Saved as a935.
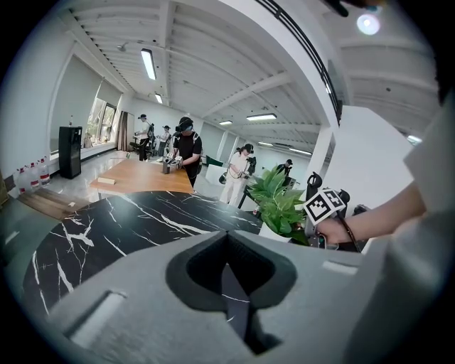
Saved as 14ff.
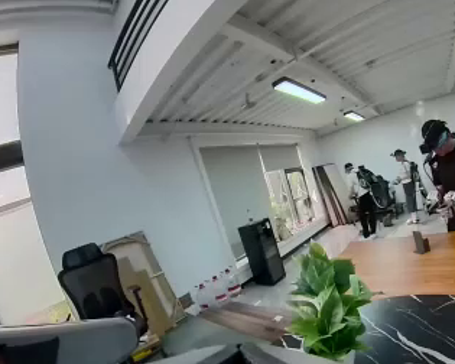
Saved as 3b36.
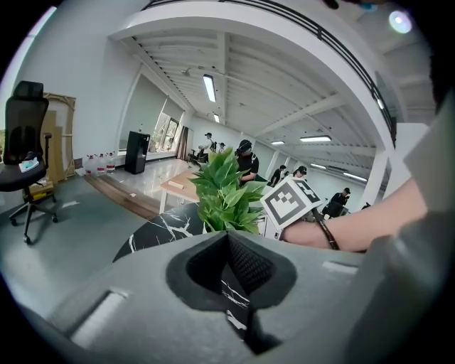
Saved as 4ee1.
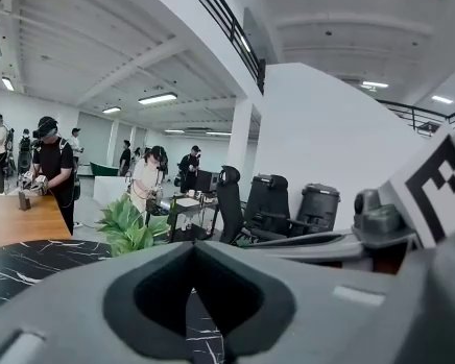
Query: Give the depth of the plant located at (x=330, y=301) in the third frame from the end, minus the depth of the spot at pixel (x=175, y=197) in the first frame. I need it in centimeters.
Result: -12.6cm.
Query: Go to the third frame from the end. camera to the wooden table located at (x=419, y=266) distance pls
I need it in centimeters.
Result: 97.5cm.
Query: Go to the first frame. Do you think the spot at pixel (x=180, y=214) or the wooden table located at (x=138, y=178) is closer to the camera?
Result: The spot at pixel (x=180, y=214).
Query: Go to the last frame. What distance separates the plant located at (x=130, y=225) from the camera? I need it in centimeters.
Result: 40.0cm.
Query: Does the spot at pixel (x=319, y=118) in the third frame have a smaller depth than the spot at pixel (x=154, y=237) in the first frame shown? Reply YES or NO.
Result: NO.
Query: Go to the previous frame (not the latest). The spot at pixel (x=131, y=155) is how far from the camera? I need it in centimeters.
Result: 216.4cm.
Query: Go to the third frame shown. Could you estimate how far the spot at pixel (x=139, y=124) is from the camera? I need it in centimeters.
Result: 249.9cm.
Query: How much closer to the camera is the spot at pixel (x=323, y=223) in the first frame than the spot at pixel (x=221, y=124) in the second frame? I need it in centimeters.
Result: 381.3cm.
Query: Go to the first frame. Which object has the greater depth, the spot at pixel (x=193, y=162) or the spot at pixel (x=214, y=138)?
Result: The spot at pixel (x=214, y=138).
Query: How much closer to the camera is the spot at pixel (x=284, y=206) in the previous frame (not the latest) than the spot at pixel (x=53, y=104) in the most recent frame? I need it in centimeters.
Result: 252.9cm.
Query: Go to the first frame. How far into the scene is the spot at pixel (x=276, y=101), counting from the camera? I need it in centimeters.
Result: 218.1cm.
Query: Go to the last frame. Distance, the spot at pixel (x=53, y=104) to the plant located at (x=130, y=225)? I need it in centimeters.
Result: 603.3cm.
